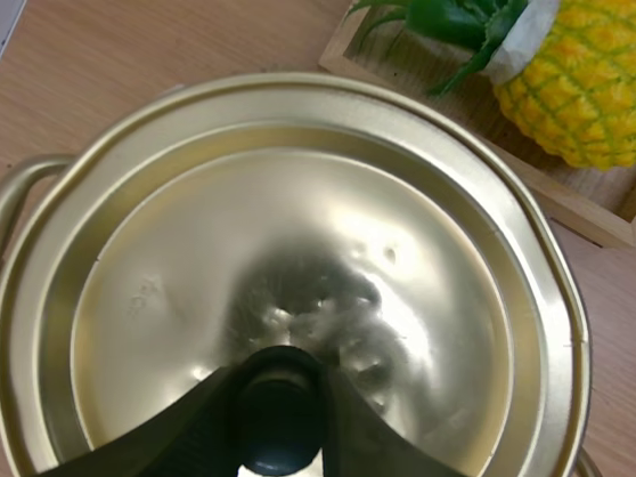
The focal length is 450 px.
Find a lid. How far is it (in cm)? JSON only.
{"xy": [310, 211], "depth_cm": 13.3}
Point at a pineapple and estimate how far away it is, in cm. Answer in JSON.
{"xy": [590, 85], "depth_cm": 15.0}
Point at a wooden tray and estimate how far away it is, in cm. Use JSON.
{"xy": [609, 205], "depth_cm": 20.2}
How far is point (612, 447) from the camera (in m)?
0.222
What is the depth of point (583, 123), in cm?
15.8
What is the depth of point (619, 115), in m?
0.152
